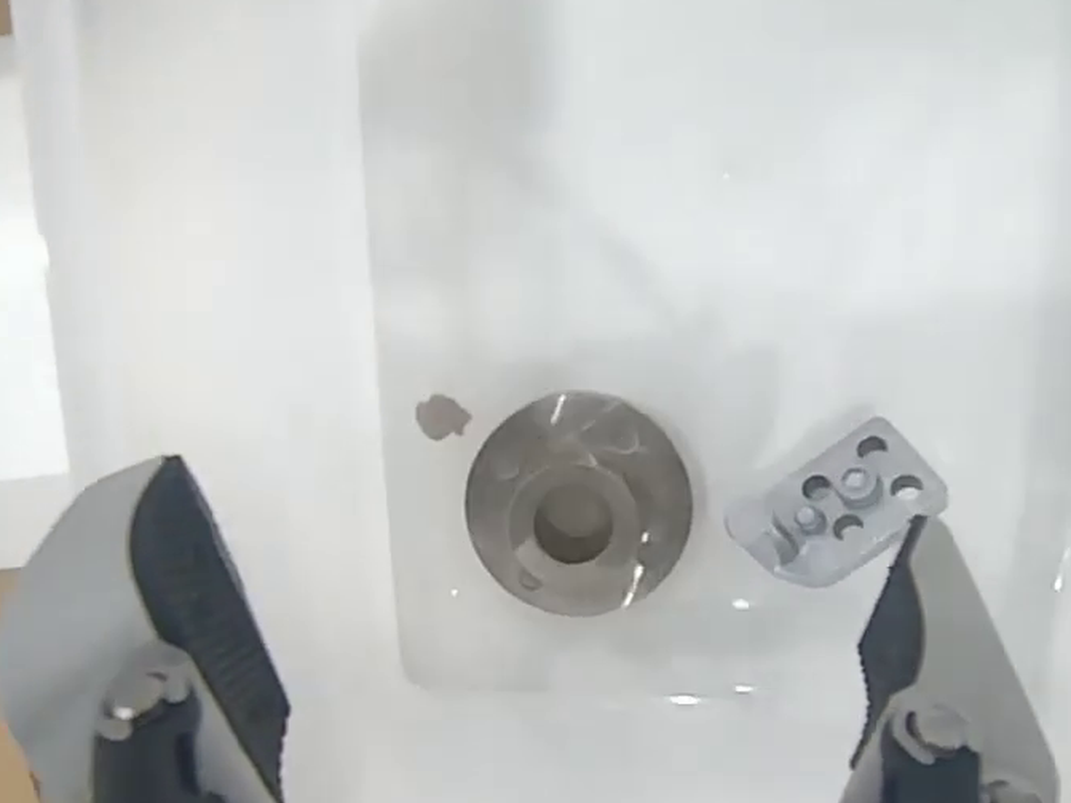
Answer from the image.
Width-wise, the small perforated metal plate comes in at 2.9 cm.
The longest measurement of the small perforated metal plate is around 4.5 cm.
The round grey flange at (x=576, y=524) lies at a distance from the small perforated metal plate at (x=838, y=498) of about 6.2 cm.
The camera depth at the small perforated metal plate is 18.1 cm.
